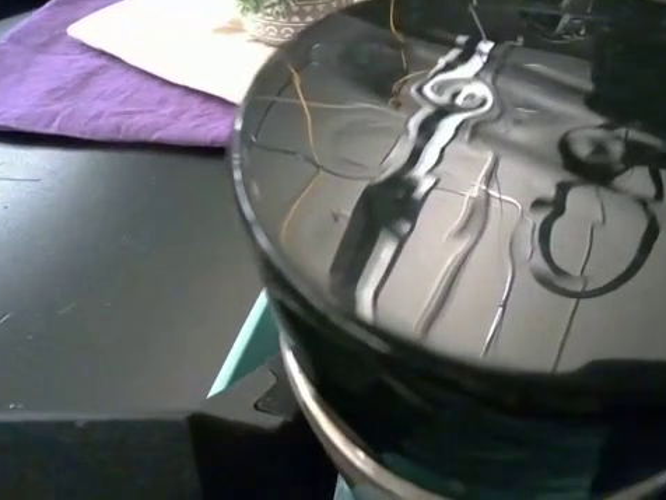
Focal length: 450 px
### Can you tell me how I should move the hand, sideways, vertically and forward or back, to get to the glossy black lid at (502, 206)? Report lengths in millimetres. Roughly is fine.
right by 8 mm; up by 37 mm; back by 23 mm

